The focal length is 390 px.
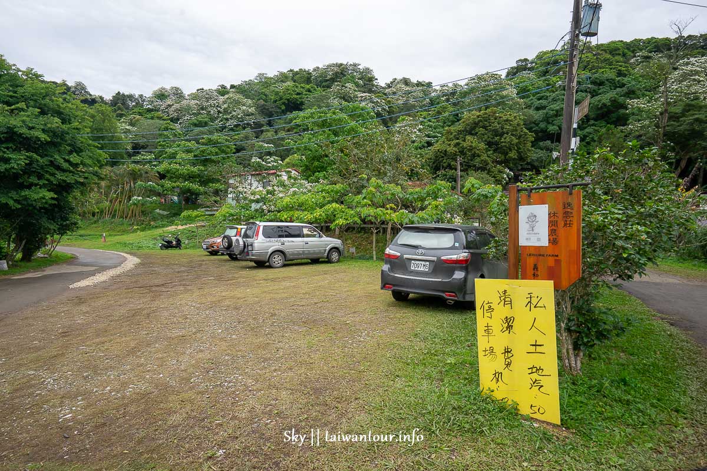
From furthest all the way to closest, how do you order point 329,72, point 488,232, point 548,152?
point 329,72, point 548,152, point 488,232

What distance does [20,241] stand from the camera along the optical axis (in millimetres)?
14719

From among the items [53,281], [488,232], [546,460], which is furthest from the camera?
[53,281]

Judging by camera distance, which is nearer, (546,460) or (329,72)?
(546,460)

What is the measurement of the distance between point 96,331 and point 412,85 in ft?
209

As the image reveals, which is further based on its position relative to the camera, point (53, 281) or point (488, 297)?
point (53, 281)

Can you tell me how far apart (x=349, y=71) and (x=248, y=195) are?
1903 inches

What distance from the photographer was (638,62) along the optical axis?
3922 centimetres

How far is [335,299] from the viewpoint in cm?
819

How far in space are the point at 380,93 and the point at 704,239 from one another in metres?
38.8

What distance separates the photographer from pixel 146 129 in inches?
1906

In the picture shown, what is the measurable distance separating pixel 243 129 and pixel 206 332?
46.8m

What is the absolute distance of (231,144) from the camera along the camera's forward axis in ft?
126

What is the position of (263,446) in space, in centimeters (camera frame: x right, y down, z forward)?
(-65, 154, 287)

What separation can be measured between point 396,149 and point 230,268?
10015 mm

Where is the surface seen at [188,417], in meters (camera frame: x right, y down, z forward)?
(-1.38, 1.52, 3.28)

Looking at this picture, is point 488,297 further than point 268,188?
No

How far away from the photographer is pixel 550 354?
3.21 metres

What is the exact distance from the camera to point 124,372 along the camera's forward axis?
432cm

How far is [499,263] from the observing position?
7.59 metres

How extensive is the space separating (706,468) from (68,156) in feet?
53.3

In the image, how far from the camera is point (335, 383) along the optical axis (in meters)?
3.91

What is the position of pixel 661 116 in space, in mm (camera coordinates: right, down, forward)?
(22136, -8521, 28281)
